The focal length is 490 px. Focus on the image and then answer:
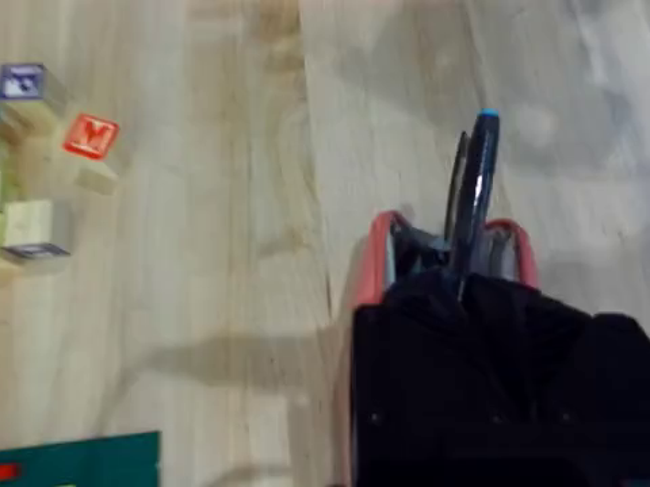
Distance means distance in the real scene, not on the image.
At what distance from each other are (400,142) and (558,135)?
0.395ft

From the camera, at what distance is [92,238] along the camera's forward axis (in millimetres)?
347

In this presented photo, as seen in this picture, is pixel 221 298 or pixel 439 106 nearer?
pixel 221 298

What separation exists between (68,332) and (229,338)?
105 millimetres

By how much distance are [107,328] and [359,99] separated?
0.793ft

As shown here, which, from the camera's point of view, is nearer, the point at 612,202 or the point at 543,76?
the point at 612,202

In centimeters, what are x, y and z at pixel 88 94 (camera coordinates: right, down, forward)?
(-17.9, -11.4, 38.3)

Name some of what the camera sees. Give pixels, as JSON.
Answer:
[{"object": "dark pen", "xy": [475, 176]}]

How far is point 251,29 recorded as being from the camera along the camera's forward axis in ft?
1.308

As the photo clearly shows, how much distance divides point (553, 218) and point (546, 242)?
0.020 metres

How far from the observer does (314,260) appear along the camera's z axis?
1.115 feet

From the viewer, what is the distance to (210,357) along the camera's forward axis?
1.053ft

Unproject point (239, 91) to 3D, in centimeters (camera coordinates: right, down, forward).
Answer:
(-6.6, -11.7, 38.1)

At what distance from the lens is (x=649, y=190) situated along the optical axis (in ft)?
1.157

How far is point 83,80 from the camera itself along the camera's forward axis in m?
0.387

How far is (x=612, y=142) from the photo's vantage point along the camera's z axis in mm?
364

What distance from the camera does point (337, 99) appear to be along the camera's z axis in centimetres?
37.8
